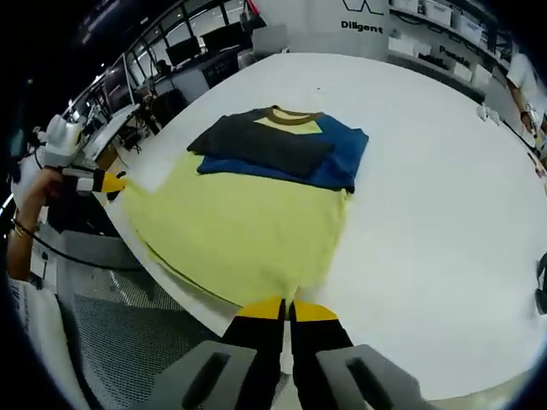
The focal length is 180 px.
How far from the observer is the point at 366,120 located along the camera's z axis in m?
0.334

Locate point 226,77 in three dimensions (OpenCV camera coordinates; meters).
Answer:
(-0.609, -1.622, 1.874)

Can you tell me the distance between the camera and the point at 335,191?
0.251 meters

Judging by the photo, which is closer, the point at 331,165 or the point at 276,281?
the point at 276,281

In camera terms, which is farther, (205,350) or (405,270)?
(405,270)

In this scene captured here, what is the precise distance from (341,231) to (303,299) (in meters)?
0.097

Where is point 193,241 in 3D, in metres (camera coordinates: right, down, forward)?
(-0.114, 0.051, 0.241)

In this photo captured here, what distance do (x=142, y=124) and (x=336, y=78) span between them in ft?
12.242

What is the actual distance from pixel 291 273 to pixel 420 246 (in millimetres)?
177

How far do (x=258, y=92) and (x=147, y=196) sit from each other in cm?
43.7

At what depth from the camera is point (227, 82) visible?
654 millimetres

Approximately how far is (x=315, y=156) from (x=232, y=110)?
31.7cm

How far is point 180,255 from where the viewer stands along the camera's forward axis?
227 mm

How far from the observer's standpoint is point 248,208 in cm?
25.9

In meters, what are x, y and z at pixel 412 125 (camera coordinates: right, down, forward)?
(0.317, -0.192, 0.307)

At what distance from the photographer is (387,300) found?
0.162 metres

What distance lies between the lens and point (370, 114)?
1.126ft

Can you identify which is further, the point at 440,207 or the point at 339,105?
the point at 339,105

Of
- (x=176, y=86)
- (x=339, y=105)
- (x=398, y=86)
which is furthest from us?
(x=176, y=86)

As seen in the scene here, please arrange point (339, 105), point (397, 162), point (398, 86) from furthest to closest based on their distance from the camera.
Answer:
point (398, 86)
point (339, 105)
point (397, 162)

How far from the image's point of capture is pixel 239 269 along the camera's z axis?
8.07 inches

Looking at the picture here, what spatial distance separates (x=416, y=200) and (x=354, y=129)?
175 mm

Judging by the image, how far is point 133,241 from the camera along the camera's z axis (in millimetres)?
292
